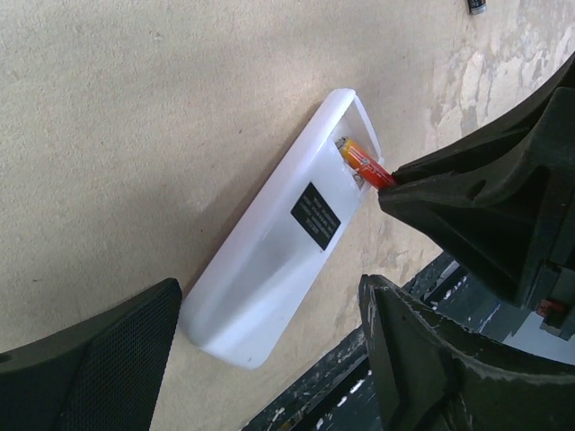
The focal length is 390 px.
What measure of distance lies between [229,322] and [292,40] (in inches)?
5.01

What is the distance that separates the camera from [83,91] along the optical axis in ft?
0.424

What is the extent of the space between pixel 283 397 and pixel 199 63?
0.580 ft

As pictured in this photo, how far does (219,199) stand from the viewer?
168 millimetres

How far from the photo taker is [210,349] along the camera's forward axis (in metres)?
0.152

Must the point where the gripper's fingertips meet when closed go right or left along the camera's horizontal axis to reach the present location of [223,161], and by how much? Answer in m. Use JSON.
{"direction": "left", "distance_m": 0.022}

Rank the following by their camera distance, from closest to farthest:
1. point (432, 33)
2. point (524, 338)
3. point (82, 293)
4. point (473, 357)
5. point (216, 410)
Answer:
point (473, 357), point (82, 293), point (216, 410), point (432, 33), point (524, 338)

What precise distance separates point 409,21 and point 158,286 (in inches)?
8.01

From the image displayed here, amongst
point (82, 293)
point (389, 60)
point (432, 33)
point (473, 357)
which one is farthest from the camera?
point (432, 33)

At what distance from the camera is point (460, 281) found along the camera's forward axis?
1.040 ft

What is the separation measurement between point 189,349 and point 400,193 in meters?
0.119

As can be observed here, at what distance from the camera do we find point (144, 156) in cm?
14.5

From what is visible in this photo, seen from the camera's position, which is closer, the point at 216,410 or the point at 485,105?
the point at 216,410

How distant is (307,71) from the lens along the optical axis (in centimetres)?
18.5

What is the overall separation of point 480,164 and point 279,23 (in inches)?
4.12

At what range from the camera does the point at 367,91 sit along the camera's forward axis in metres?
0.213

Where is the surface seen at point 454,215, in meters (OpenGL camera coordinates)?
(0.068, 0.000, -0.155)

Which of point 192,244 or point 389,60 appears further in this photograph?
point 389,60

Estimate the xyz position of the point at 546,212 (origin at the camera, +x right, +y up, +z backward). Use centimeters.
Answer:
(6.8, 0.1, -10.0)

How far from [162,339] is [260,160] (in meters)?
0.089

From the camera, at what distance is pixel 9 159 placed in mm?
120

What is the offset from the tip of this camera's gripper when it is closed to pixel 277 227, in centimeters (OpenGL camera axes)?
(0.1, 2.1, -1.3)

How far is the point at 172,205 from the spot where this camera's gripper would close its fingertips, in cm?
5.1

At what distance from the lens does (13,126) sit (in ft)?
0.391

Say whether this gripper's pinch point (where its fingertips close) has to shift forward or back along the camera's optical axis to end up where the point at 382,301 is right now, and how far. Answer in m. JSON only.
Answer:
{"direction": "back", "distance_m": 0.031}

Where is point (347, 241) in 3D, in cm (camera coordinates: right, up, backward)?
(3.5, -1.5, -22.4)
